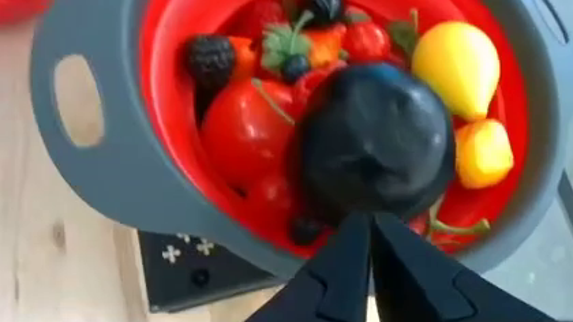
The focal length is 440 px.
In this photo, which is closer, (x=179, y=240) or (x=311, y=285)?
(x=311, y=285)

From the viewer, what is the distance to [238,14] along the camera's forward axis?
234mm

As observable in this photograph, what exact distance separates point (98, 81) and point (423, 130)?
0.11 m

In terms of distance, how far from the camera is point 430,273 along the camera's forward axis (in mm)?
71

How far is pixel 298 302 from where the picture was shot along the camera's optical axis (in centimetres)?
6.4

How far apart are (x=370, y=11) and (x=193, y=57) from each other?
0.11 metres

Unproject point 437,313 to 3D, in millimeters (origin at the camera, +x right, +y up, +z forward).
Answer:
(21, -21, 60)

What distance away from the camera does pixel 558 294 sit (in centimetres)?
134.8

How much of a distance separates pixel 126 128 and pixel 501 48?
18.7 centimetres

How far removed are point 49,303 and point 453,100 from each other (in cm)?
29.4

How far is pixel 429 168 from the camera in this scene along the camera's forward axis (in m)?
0.15

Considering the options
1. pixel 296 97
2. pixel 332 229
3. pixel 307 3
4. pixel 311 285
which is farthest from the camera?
pixel 307 3

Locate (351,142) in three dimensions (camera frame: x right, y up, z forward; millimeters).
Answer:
(23, 7, 156)

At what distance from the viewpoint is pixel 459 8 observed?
0.771ft

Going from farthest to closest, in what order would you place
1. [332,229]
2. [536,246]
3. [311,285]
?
[536,246], [332,229], [311,285]

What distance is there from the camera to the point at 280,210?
18.5 centimetres

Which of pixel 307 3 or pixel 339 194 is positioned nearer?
pixel 339 194

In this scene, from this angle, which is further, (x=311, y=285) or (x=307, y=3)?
(x=307, y=3)

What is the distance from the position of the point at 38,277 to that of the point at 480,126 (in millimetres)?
304

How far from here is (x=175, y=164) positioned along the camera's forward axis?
0.492ft

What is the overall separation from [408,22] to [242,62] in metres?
0.10

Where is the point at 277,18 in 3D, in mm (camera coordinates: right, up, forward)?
(-4, 72, 228)

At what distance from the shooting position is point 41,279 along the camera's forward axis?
1.063 ft
